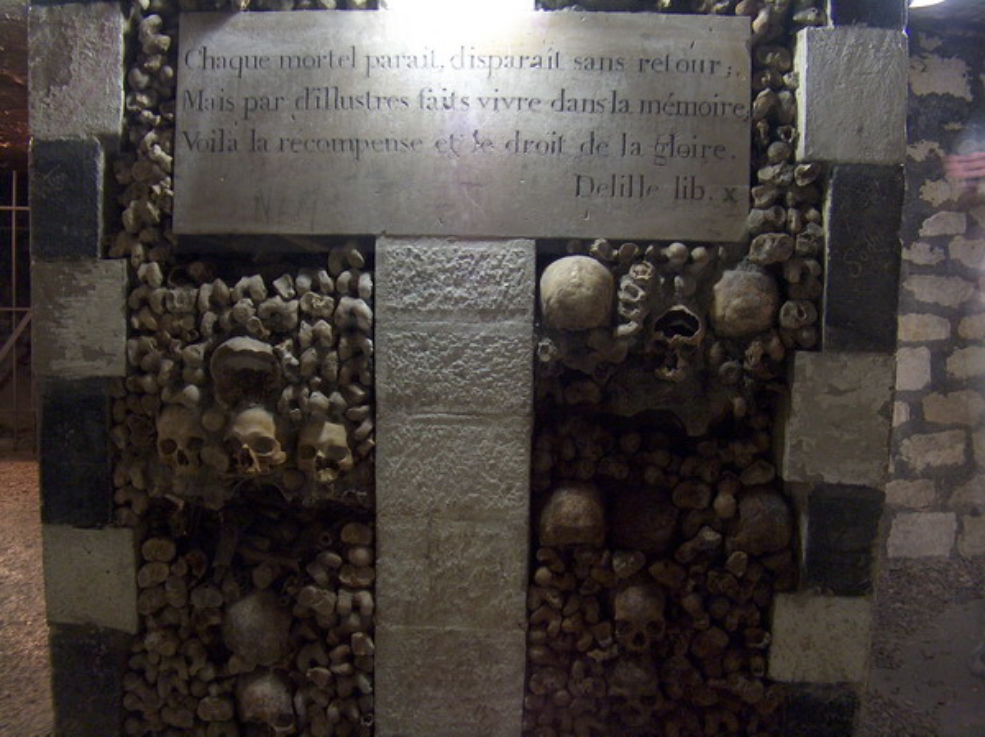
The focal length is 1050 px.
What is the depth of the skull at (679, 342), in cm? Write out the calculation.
Endpoints: (675, 304), (675, 381)
Actual size: about 15.7 cm
Apparent size = 381 - 304 = 77 px
Depth = focal length * actual size / apparent size = 1050 * 15.7 / 77 = 214.1 cm
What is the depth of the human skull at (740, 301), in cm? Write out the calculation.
Endpoints: (744, 264), (744, 337)
Actual size: about 14.7 cm
Apparent size = 337 - 264 = 73 px
Depth = focal length * actual size / apparent size = 1050 * 14.7 / 73 = 211.4 cm
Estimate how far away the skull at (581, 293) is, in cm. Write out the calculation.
Endpoints: (538, 290), (615, 290)
Actual size: about 15.4 cm
Apparent size = 615 - 538 = 77 px
Depth = focal length * actual size / apparent size = 1050 * 15.4 / 77 = 210.0 cm
